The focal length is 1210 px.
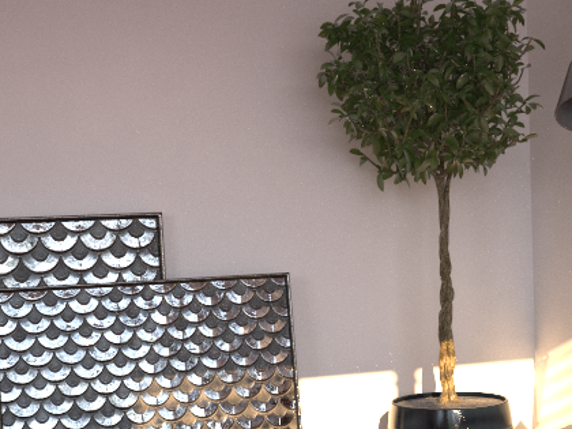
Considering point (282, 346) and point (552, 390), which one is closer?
point (282, 346)

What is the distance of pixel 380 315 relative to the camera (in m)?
4.51

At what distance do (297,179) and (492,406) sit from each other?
42.7 inches

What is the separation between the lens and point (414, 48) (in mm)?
4070

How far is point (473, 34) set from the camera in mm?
3944

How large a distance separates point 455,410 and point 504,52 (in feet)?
3.92

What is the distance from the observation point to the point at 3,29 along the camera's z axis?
409 cm

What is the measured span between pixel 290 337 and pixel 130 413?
62 centimetres

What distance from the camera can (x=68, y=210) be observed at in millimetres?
4145

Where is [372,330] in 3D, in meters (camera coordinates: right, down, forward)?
(0.32, 0.43, 4.50)

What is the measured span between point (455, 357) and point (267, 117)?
1089mm

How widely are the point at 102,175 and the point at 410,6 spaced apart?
3.91 ft

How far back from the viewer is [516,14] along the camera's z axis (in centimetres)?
397

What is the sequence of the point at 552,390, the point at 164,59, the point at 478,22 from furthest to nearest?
the point at 552,390 > the point at 164,59 > the point at 478,22

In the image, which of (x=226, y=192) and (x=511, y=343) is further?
(x=511, y=343)

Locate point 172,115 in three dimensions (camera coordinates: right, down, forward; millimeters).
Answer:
(-398, -345, 4269)

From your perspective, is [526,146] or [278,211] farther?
[526,146]

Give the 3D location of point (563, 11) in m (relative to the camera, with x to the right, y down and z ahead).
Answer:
(1.01, -0.74, 4.48)

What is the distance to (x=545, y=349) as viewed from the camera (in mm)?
4644

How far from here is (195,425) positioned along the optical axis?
4.04 metres

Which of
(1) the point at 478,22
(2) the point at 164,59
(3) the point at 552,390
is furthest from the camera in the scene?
(3) the point at 552,390

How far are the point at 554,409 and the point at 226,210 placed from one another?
4.87 ft

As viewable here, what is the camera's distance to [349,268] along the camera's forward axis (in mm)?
4469
